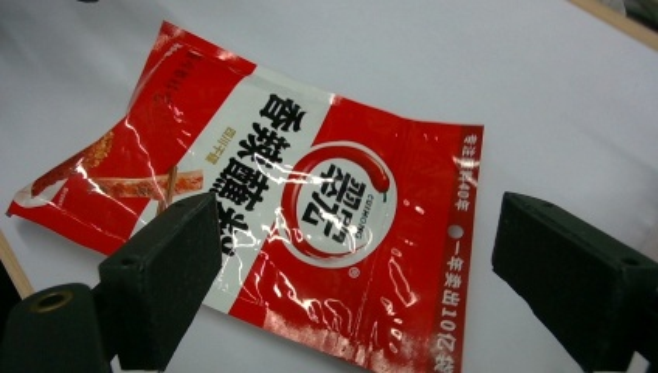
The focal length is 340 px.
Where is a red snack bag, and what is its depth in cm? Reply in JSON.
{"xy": [342, 181], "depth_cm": 19.7}
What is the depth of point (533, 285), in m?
0.082
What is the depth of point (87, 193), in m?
0.155
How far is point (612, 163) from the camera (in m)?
0.238
